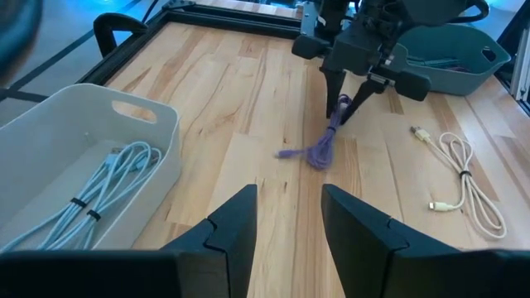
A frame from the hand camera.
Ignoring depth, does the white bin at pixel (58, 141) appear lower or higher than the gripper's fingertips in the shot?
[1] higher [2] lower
[1] higher
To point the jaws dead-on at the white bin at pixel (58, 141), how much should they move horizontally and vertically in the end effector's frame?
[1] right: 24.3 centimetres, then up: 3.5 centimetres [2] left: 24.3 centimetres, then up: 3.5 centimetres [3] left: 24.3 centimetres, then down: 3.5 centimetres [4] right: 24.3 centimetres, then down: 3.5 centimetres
[3] left: 24.3 centimetres, then down: 3.5 centimetres
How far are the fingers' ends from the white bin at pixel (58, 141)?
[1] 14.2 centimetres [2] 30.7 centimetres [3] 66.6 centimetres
[2] 30.7 centimetres
